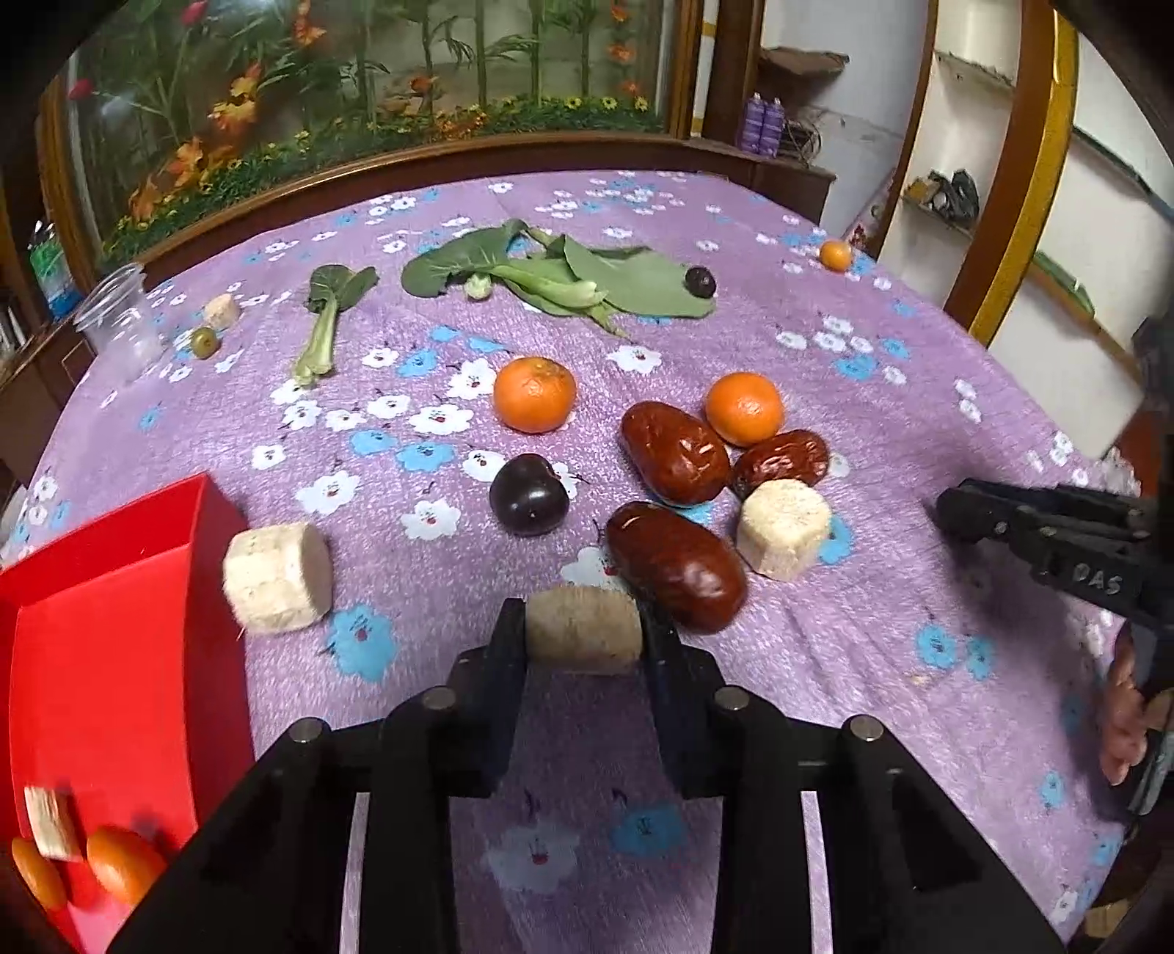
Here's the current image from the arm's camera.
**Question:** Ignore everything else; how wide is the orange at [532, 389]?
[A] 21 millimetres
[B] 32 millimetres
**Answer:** B

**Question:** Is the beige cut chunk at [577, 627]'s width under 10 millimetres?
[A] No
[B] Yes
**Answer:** A

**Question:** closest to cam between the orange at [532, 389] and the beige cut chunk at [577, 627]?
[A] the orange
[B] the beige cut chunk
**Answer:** B

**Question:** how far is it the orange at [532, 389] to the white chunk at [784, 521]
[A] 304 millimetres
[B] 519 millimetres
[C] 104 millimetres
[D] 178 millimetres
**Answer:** C

